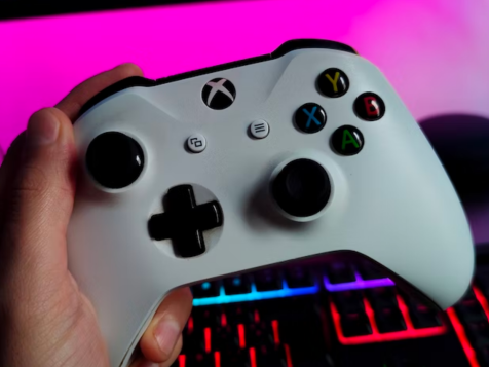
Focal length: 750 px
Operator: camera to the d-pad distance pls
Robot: about 9.8 in
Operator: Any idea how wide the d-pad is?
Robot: about 0.9 in
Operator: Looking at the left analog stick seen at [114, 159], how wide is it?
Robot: about 0.8 in
